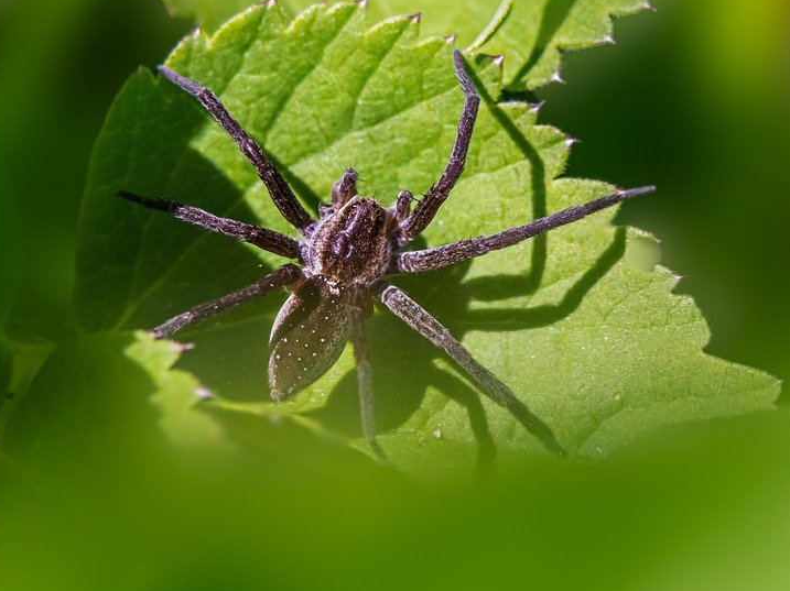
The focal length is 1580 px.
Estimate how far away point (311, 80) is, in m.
0.088
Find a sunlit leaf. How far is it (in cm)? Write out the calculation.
Pixel: (393, 138)
Edges: (111, 116), (760, 408)
Size in pixels = sqrt((760 - 111)**2 + (408 - 116)**2) = 712 px
Actual size ~ 4.0 cm
Depth = focal length * actual size / size in pixels = 1580 * 4.0 / 712 = 8.9 cm
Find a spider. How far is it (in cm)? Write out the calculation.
Pixel: (355, 264)
Edges: (118, 193), (647, 193)
Size in pixels = 647 - 118 = 529 px
Actual size ~ 3.0 cm
Depth = focal length * actual size / size in pixels = 1580 * 3.0 / 529 = 9.0 cm
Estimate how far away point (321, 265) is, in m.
0.091
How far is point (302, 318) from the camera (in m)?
0.088
